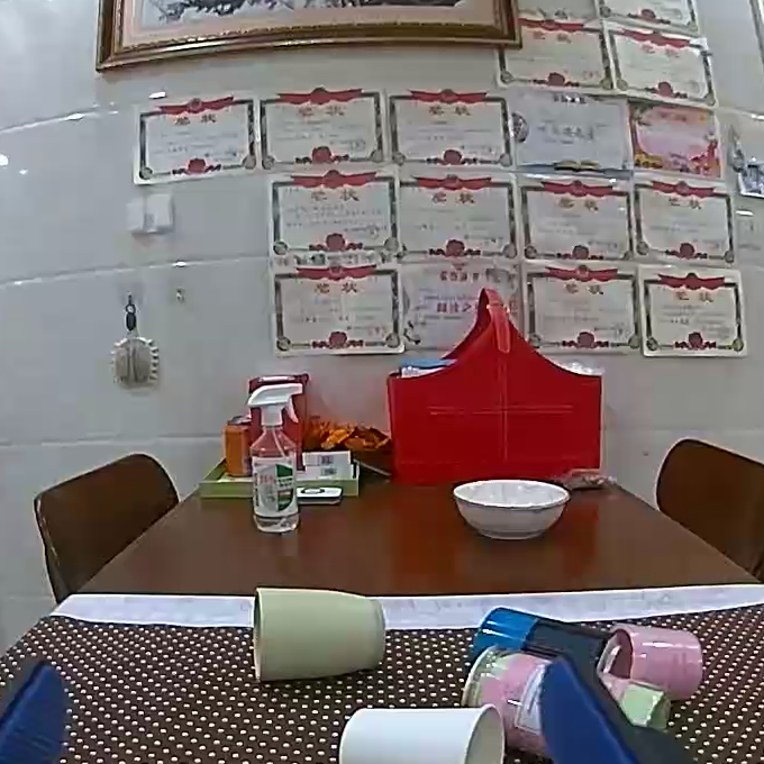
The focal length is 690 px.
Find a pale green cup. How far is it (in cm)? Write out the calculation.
Position in the image: (317, 634)
Endpoints: (253, 635), (384, 635)
Apparent size = 384 - 253 = 131 px
Real size ≈ 11.1 cm
Depth = focal length · real size / apparent size = 690 · 11.1 / 131 = 58.5 cm
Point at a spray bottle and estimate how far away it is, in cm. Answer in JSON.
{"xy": [274, 470], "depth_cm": 101.9}
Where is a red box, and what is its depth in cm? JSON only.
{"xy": [493, 409], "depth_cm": 127.6}
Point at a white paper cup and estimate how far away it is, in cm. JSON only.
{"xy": [420, 758], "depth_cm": 37.8}
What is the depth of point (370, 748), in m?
0.401
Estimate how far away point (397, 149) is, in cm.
137.7
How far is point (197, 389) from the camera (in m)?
1.534
